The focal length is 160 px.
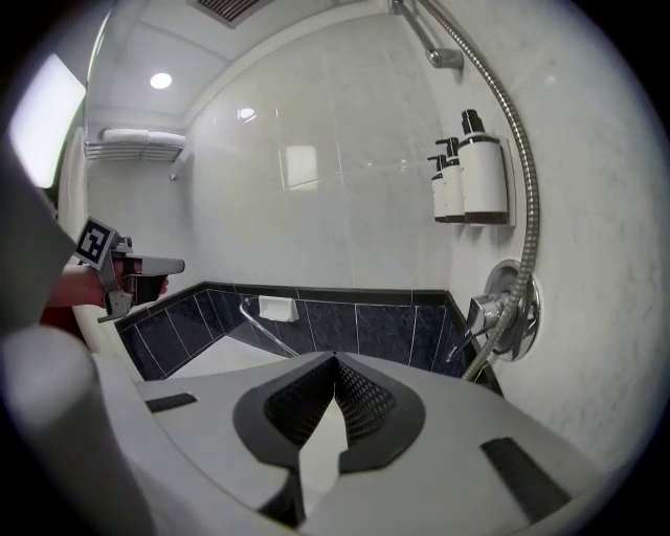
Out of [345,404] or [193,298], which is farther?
[193,298]

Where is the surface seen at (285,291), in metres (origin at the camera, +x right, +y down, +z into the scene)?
(-0.240, 0.088, 0.699)

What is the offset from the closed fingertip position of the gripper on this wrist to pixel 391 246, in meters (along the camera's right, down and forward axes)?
(0.178, -0.136, 0.384)

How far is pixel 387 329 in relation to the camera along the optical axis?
1.942 ft

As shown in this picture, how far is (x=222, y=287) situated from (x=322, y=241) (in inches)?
31.87

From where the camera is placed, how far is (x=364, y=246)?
51.9 centimetres

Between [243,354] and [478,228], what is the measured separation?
4.436 ft

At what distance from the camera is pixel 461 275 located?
36.3 cm

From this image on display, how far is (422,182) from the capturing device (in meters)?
0.397

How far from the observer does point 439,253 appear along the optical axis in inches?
17.48

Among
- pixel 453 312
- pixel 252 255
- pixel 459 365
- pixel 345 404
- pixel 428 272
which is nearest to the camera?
pixel 345 404

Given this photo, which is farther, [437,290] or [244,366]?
[244,366]

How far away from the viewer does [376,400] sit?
6.4 centimetres

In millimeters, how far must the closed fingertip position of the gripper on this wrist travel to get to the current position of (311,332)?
684

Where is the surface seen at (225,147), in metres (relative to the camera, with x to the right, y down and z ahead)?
(-0.569, -0.637, 0.575)

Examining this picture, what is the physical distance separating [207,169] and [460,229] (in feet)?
3.974

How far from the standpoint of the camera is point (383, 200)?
1.484 feet

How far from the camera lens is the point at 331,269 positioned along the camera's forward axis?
0.589m

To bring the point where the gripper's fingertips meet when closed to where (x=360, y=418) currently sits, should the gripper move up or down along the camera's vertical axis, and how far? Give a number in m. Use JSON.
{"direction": "down", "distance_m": 0.031}

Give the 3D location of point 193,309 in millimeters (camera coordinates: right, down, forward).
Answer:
(-1047, 267, 893)

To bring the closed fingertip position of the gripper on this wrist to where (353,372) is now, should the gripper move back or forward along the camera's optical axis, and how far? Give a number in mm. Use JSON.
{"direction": "back", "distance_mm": 25}

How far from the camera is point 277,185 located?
552mm

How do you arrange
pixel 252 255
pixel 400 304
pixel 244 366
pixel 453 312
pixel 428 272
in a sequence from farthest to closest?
pixel 244 366 → pixel 252 255 → pixel 400 304 → pixel 428 272 → pixel 453 312

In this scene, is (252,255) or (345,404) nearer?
(345,404)

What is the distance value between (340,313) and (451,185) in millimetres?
561

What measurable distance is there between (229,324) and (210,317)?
181 mm

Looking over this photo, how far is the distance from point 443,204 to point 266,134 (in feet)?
2.305
